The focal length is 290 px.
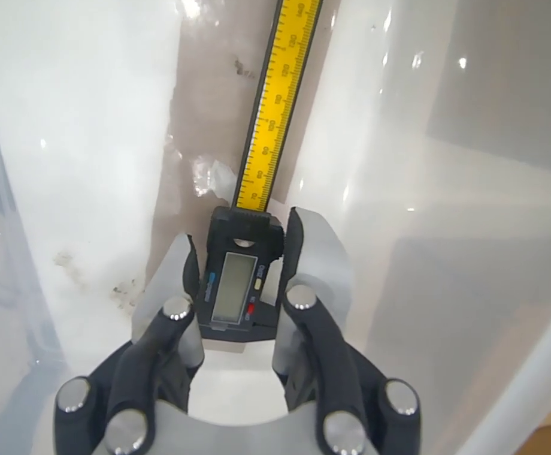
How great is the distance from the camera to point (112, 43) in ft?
0.334

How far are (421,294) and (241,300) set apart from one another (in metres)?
0.087

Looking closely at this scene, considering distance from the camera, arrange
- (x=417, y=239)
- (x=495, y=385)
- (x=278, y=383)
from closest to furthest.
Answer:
(x=495, y=385), (x=417, y=239), (x=278, y=383)

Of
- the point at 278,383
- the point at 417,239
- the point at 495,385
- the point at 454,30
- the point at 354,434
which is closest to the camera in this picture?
the point at 354,434

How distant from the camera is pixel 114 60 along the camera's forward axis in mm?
104

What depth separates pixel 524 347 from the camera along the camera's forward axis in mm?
93

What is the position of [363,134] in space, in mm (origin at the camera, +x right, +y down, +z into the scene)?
(39, -41, 134)

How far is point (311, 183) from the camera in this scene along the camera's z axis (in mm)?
138

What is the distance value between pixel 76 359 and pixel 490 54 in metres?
0.247

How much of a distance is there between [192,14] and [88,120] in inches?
2.29

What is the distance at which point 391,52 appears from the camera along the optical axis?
0.123 meters

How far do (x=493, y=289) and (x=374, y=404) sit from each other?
69mm

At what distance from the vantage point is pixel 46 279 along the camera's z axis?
132 mm

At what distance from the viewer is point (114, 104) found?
0.110 meters

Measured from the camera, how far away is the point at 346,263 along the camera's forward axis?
91 millimetres

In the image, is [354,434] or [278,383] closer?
[354,434]

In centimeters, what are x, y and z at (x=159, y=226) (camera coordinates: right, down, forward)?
(-5.5, -0.1, 13.2)

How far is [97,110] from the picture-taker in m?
0.109

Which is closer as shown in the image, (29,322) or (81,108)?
(81,108)

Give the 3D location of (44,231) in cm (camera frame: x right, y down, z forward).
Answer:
(-11.0, 0.1, 12.3)

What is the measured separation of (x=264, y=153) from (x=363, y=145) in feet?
0.158

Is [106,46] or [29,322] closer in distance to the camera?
[106,46]

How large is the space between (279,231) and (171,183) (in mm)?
53
